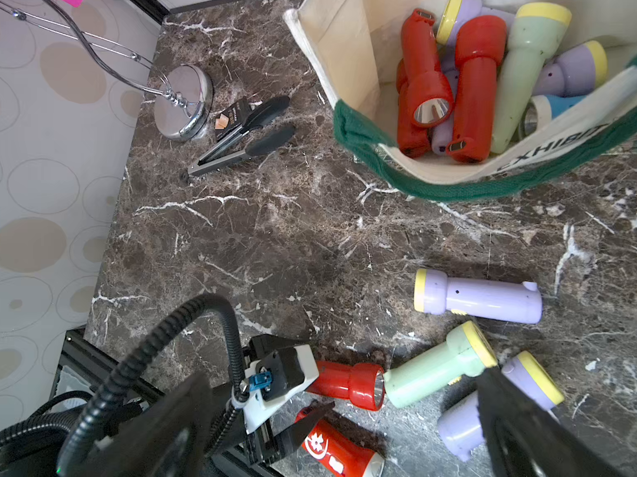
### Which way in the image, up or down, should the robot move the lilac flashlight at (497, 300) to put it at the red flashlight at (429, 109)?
up

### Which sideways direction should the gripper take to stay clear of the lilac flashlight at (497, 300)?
left

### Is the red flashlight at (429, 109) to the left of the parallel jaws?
no

